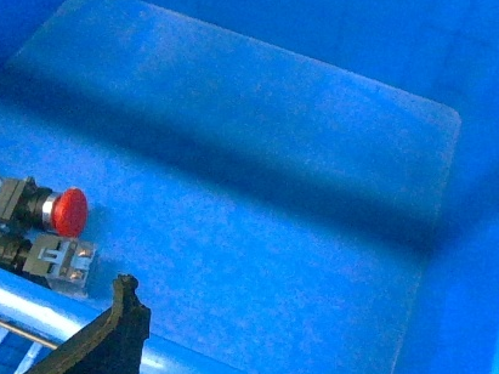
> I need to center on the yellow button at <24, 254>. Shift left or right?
left
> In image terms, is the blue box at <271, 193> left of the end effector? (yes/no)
Yes.
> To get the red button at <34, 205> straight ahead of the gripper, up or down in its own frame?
down
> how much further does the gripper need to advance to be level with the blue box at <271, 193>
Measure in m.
0.267
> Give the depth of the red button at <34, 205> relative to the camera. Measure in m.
0.334
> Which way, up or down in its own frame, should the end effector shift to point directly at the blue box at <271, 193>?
down
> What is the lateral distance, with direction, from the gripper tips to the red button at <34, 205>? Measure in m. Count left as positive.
+0.198
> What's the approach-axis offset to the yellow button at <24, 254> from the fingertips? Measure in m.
0.175
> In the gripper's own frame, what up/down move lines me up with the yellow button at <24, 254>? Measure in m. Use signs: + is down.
+0.115
